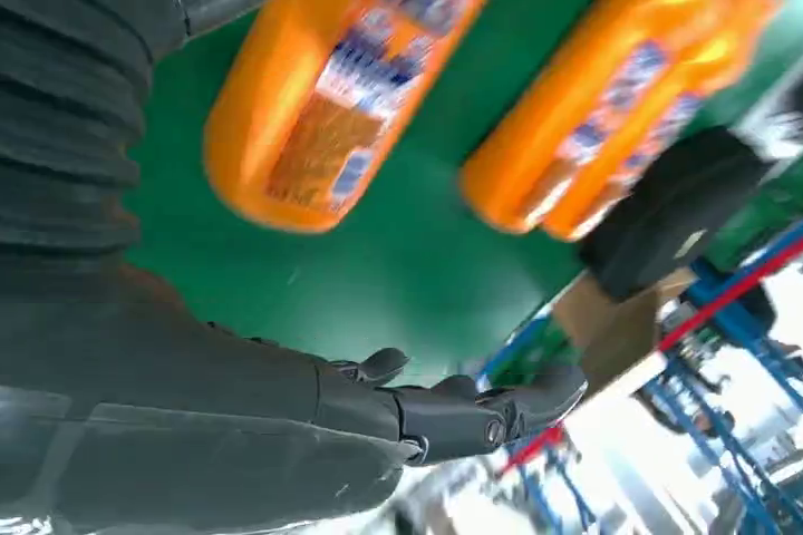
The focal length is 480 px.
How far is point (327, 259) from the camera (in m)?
0.431
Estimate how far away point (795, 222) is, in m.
2.379
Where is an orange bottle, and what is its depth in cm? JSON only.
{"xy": [621, 47], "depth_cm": 33.4}
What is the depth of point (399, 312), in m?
0.603
